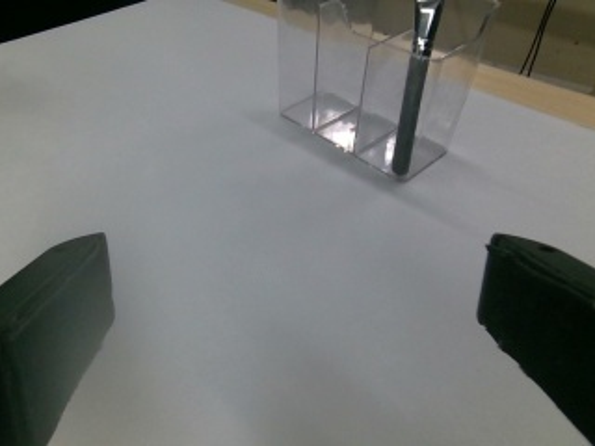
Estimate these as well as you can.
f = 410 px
<question>What's the camera's distance to the spot at (238, 194)? [metres]</question>
<answer>0.268 m</answer>
<question>distance camera the spot at (536, 209)
[metres]</question>
<answer>0.263 m</answer>
<question>The spot at (504, 142) vs the spot at (201, 285): is the first one farther from the camera? (yes/no)</question>
<answer>yes</answer>
<question>How far back is the spot at (79, 192) relative to the spot at (443, 363), as seen by the camera? [metres]</question>
<answer>0.075 m</answer>
<question>Next, the distance between the spot at (504, 142) and the spot at (436, 28). [metres]</question>
<answer>0.108 m</answer>
<question>So how far away from us is the spot at (436, 28) in this picture? [metres]</question>
<answer>0.254 m</answer>
